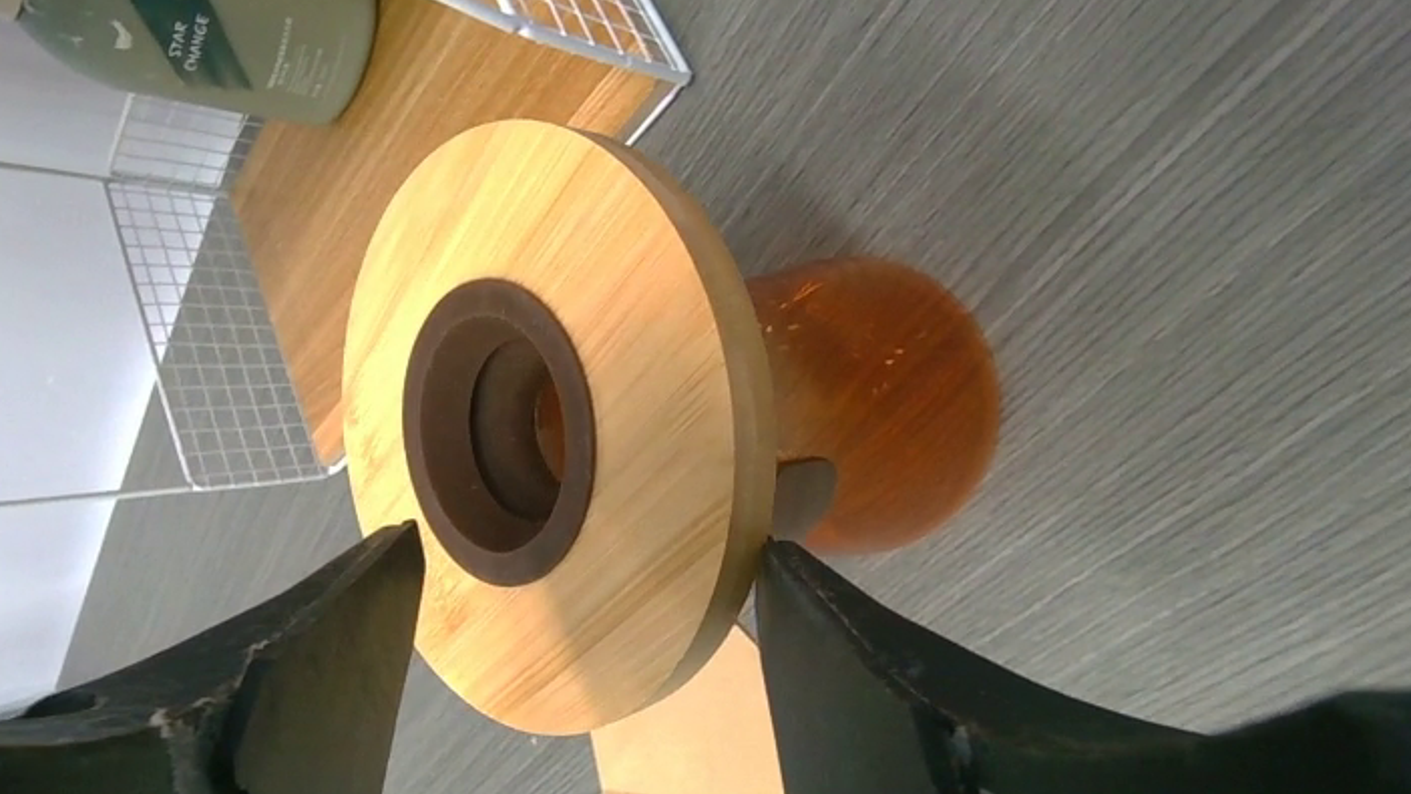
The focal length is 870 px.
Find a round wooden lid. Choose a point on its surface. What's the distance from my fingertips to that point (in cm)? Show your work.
Where the fingertips would meet: pixel (583, 552), depth: about 14.9 cm
Round wooden lid: pixel (535, 208), depth: about 15.7 cm
Ahead = object depth - fingertip depth = 15.7 - 14.9 = 0.8 cm
Right of the fingertips: about -0.9 cm
Down from the fingertips: about -6.1 cm
Distance = sqrt(ahead^2 + right^2 + down^2) = sqrt(0.8^2 + (-0.9)^2 + (-6.1)^2) = 6.2 cm
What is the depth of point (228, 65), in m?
0.373
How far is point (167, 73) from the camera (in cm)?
36.3
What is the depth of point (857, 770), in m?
0.092
